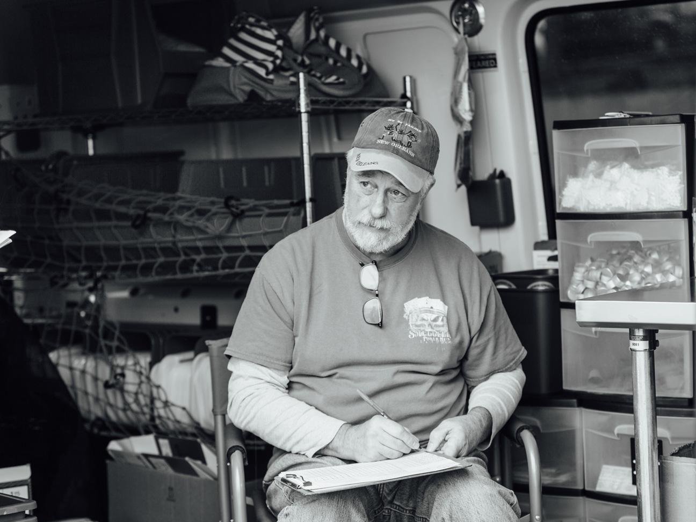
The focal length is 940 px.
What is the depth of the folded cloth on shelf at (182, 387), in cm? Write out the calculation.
Opposite edges: (207, 352), (207, 432)
True span ≈ 30.6 cm
Span in the image = 432 - 352 = 80 px
Depth = focal length · true span / span in the image = 940 · 30.6 / 80 = 359.6 cm
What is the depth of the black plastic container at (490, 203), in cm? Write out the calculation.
Opposite edges: (493, 171), (493, 228)
True span ≈ 22.4 cm
Span in the image = 228 - 171 = 57 px
Depth = focal length · true span / span in the image = 940 · 22.4 / 57 = 369.4 cm
